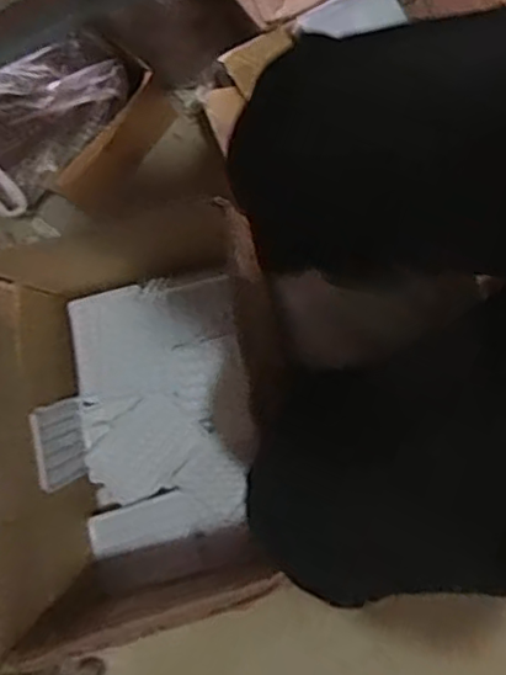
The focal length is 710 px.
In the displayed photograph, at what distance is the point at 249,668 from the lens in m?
1.09

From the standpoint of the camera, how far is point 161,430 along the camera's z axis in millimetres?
994

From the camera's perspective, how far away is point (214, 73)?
1.08 metres

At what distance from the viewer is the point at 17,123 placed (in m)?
0.91

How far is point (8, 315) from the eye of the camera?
889mm

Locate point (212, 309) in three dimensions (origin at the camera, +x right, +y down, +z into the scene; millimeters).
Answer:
(-49, -47, 972)

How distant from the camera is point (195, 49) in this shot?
1056 mm

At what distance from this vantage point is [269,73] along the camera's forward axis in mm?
430

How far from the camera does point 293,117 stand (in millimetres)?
438

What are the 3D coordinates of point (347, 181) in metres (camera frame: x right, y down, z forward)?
(0.062, -0.103, 0.447)

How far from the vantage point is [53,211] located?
109.9cm
